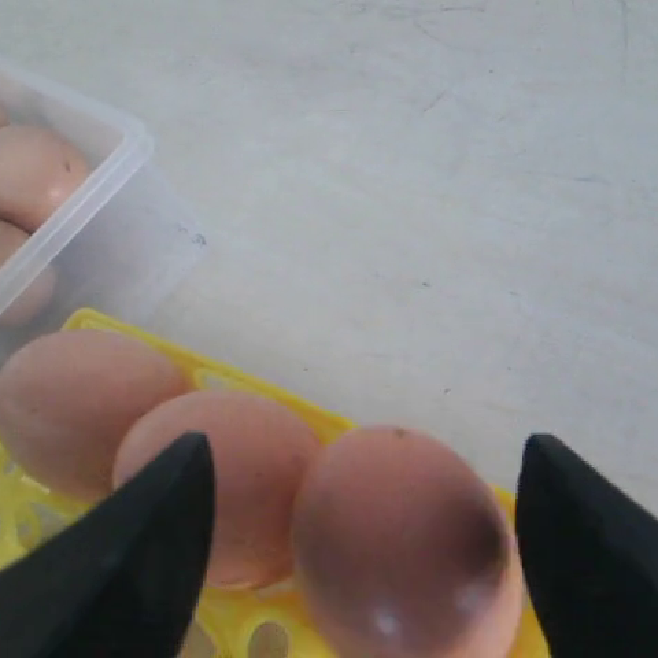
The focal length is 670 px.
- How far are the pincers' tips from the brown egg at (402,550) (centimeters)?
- Around 1.6 cm to the brown egg at (402,550).
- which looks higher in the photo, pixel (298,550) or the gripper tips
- In the photo, the gripper tips appear higher than pixel (298,550).
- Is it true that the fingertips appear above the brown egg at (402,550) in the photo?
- Yes.
